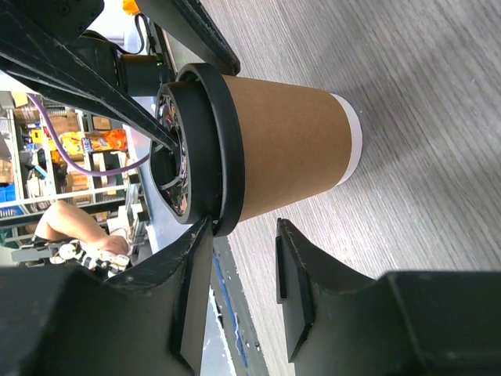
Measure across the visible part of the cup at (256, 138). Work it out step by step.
Physical span: about 7.4 cm
Endpoints: (237, 224), (269, 81)
Span in the image = sqrt((269 - 237)^2 + (224 - 81)^2) = 147 px
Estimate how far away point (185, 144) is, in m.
0.13
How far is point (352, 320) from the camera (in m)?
0.05
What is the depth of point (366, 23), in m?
0.17
